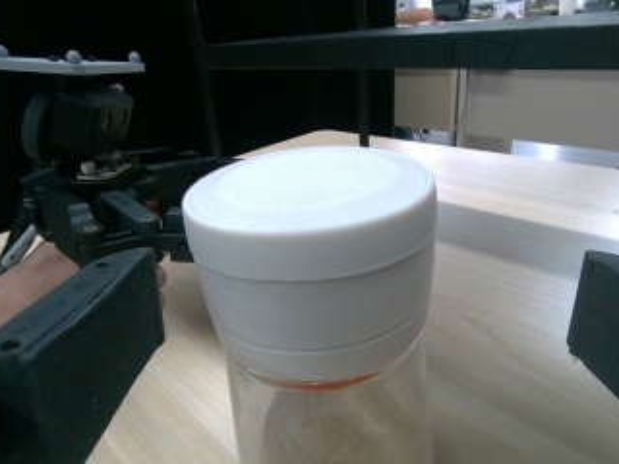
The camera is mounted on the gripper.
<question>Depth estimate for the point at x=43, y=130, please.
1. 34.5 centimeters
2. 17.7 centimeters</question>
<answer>2</answer>
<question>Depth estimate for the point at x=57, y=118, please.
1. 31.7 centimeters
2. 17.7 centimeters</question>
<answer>2</answer>
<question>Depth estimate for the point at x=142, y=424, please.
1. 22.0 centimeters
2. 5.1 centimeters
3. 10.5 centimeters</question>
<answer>1</answer>
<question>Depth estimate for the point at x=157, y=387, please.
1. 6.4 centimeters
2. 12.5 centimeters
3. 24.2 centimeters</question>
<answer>3</answer>
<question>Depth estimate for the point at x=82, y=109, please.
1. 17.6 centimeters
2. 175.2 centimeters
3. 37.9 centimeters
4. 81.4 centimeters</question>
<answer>1</answer>
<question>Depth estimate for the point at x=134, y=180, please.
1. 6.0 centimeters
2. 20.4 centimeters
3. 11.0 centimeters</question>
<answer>2</answer>
